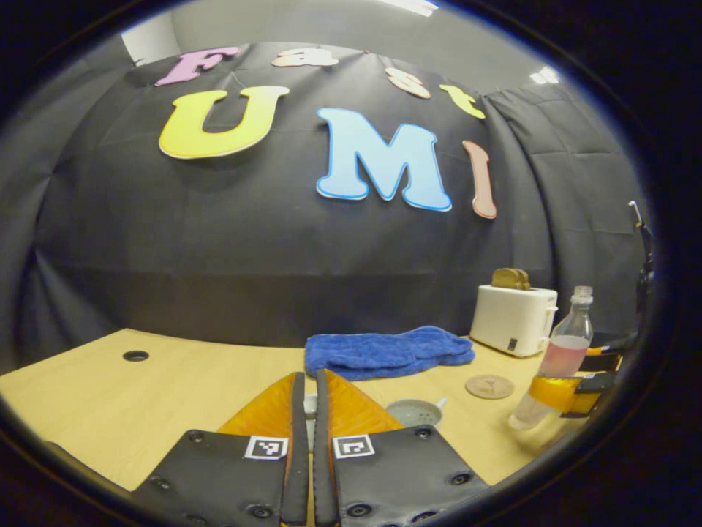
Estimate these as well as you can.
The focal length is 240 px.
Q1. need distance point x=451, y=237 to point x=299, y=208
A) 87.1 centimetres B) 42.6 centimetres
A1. B)

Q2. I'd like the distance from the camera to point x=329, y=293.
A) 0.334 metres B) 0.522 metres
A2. B)

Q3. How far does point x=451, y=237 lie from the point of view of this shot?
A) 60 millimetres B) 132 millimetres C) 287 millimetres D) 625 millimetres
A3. D)

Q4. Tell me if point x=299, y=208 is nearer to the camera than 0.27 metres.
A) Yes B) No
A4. B)

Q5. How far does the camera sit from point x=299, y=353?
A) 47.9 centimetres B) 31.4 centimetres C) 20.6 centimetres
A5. A)

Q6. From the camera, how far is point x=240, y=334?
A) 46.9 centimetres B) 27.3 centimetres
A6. A)

